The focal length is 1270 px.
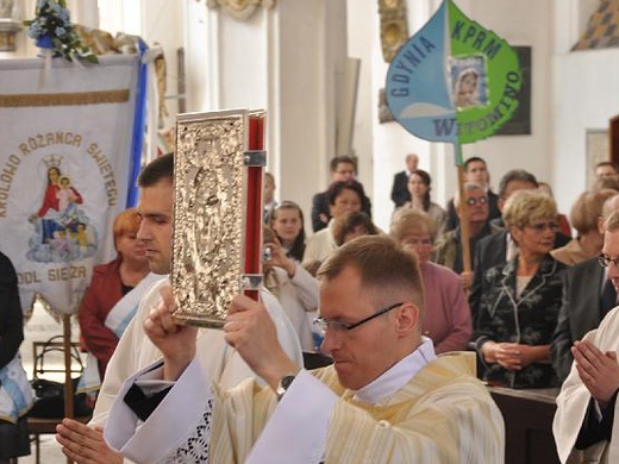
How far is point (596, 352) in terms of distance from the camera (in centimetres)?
379

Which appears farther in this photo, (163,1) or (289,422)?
(163,1)

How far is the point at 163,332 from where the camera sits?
2793 millimetres

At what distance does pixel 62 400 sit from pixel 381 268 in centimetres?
451

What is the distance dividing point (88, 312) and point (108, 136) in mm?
1034

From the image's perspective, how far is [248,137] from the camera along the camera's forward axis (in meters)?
2.61

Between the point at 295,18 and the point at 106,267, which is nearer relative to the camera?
the point at 106,267

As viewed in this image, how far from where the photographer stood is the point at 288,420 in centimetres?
245

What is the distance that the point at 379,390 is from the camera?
2.76 m

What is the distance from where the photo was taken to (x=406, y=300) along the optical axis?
273 centimetres

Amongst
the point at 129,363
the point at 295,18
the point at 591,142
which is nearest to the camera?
the point at 129,363

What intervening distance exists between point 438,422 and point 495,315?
325 cm

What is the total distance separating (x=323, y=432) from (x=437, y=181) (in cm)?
1344

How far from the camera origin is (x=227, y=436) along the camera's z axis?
109 inches

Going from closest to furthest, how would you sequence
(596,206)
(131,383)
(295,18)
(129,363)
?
(131,383) → (129,363) → (596,206) → (295,18)

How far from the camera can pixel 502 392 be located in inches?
193

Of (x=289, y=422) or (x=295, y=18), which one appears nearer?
(x=289, y=422)

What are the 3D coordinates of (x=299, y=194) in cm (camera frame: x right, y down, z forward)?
(-10, -38, 1285)

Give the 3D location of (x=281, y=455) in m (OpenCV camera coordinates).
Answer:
(-0.05, 0.43, 2.44)

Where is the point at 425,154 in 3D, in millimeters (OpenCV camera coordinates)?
(1431, -962, 15721)

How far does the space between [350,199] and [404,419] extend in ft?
18.8

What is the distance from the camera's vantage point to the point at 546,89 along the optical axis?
57.5 ft

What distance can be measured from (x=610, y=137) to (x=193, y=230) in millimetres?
11548
